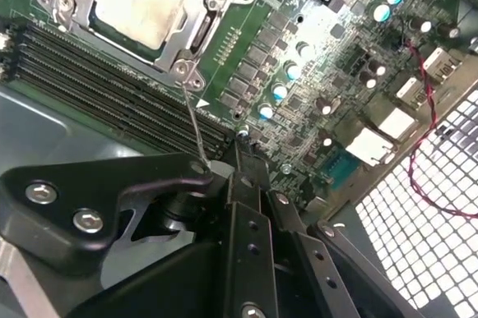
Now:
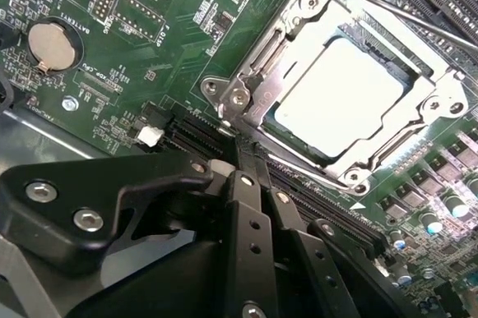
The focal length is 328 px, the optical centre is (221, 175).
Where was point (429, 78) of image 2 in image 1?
out of view
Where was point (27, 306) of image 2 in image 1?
on the gripper
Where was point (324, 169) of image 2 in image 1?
[155, 64]
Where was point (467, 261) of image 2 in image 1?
[316, 152]
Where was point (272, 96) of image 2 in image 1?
out of view
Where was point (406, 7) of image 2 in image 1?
out of view
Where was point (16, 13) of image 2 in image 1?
out of view
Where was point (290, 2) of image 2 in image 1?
out of view
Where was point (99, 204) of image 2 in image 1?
on the gripper
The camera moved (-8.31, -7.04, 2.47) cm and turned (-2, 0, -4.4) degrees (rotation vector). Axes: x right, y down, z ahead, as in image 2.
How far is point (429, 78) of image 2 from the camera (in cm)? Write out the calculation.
In image 1: out of view, so can't triangulate
Depth ≈ 13.5 cm
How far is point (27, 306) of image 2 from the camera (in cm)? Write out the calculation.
In image 1: it moves with the camera, so can't triangulate
Depth ≈ 6.8 cm
